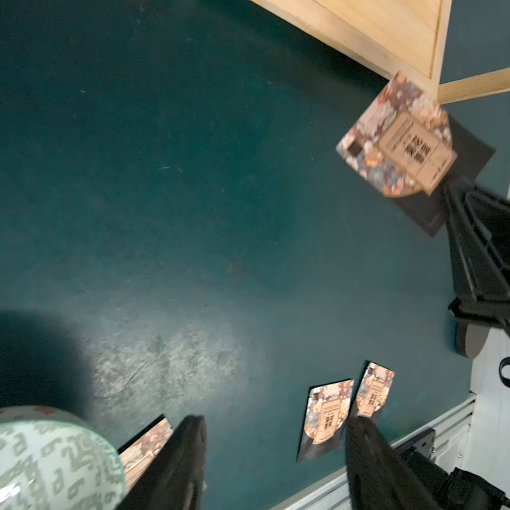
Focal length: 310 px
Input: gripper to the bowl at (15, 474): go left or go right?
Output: left
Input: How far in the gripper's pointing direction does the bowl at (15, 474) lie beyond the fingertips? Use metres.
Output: 0.050 m
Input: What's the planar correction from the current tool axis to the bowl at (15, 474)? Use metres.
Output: left by 0.162 m; down by 0.106 m
